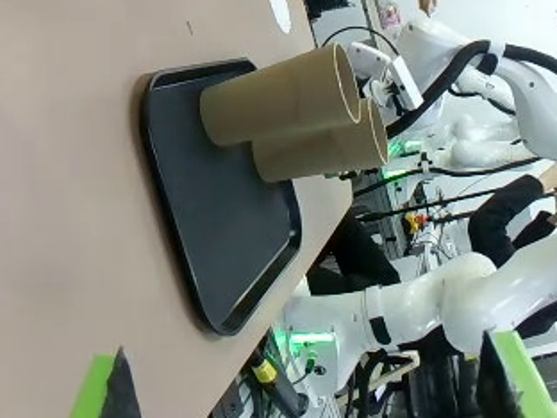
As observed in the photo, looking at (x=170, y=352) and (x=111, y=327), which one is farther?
(x=170, y=352)

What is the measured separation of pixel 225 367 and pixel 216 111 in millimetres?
258

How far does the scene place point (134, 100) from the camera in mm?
559

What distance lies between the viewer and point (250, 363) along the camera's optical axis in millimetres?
967

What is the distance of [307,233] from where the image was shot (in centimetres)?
94.8

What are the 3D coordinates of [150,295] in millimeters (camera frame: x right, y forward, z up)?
(-105, 526, -72)

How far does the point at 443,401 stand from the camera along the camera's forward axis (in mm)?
3026

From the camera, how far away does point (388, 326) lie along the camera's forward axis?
1085 mm

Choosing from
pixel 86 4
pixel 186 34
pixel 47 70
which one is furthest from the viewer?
pixel 186 34

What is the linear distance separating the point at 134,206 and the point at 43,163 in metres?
0.12

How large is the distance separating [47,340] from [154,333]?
136 mm

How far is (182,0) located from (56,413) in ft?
1.58

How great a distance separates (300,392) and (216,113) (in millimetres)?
569

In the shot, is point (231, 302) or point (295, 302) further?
point (295, 302)

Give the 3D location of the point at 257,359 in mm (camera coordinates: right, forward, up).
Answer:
(-32, 968, -230)

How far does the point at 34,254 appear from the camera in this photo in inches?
15.67

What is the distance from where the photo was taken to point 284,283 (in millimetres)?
802

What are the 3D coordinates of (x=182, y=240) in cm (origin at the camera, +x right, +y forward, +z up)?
(-8.4, 56.8, -2.8)

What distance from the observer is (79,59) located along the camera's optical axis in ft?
1.58

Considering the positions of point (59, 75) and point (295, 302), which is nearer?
point (59, 75)

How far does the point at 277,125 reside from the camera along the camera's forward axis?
0.64m

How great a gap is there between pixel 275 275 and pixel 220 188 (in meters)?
0.14

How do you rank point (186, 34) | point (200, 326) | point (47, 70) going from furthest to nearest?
point (186, 34), point (200, 326), point (47, 70)
